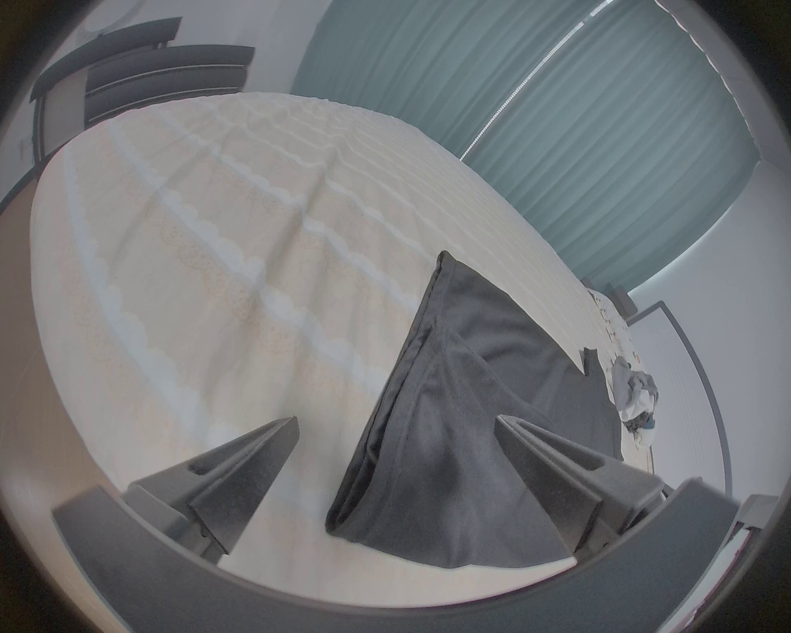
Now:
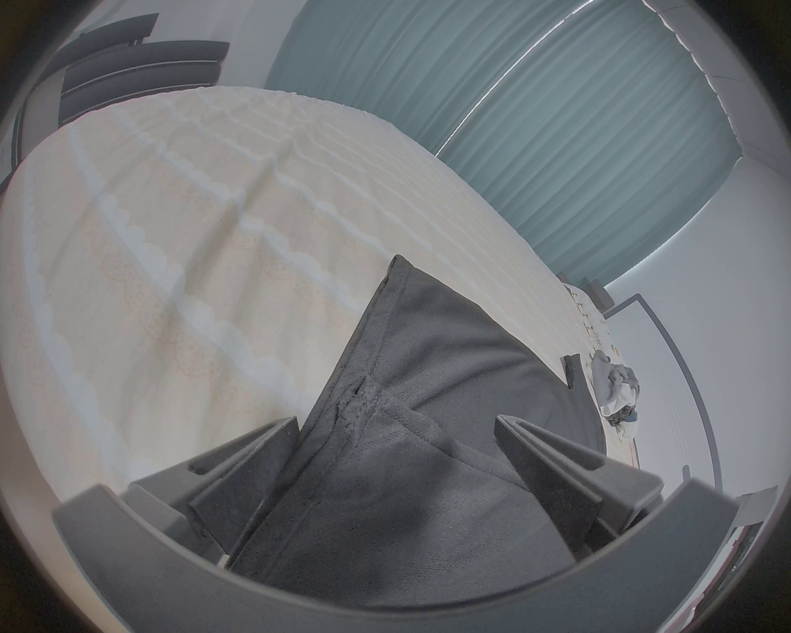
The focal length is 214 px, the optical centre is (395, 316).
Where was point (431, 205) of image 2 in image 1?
[461, 211]
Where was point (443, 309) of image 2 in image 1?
[477, 307]
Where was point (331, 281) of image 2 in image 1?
[384, 279]
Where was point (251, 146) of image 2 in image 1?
[300, 153]
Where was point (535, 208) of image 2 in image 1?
[560, 212]
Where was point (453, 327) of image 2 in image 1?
[485, 323]
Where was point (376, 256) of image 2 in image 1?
[419, 258]
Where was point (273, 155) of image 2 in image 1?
[323, 163]
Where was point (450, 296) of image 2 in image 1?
[483, 296]
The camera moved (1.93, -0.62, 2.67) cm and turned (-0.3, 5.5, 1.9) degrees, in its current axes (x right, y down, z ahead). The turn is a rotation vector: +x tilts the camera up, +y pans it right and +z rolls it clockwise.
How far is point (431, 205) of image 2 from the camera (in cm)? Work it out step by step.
Match in image 1: (461, 211)
Lens distortion: too large to triangulate
Estimated depth ≈ 36.8 cm
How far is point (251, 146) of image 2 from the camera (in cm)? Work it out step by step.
Match in image 1: (300, 153)
Lens distortion: too large to triangulate
Estimated depth ≈ 17.8 cm
